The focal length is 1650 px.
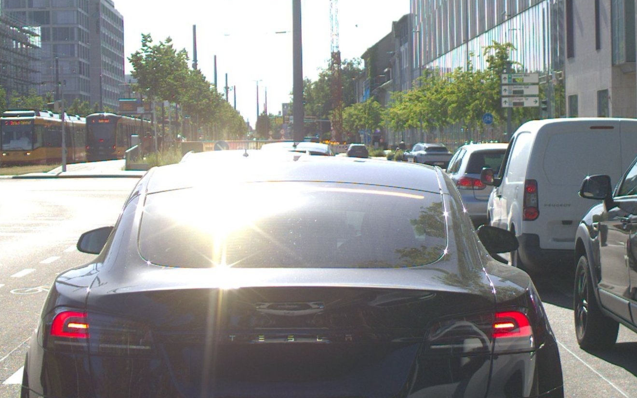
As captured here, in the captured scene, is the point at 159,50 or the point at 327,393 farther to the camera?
the point at 159,50

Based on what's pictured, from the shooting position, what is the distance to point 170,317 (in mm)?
5263

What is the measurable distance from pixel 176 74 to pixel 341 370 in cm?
6946

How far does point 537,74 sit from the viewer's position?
7904cm

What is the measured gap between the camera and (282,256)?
26.7 ft

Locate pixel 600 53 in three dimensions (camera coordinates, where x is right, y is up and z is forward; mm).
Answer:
(13546, 6943, 79105)

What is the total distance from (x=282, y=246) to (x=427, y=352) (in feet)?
9.80

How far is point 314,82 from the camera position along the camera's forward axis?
68402 millimetres

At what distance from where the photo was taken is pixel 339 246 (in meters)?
8.28

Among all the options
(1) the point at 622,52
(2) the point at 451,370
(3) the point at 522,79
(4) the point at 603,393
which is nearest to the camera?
(2) the point at 451,370

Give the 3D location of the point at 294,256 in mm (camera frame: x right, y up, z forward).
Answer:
(-121, -283, 8179)

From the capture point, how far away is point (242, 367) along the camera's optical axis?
5.46 m

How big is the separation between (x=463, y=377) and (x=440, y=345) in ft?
0.50

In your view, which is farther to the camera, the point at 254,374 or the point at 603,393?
the point at 603,393

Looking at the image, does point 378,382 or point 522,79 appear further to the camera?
point 522,79

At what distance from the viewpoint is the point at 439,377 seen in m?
5.34

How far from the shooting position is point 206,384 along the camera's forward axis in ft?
17.6

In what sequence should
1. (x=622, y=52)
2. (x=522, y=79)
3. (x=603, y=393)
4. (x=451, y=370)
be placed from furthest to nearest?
(x=522, y=79) → (x=622, y=52) → (x=603, y=393) → (x=451, y=370)

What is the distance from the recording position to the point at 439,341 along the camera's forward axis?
5.35m

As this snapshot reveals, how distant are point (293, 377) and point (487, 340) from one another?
0.64 m

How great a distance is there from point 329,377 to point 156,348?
574 mm

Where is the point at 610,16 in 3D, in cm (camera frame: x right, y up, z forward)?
(1358, 841, 7661)

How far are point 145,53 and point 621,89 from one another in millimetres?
21362
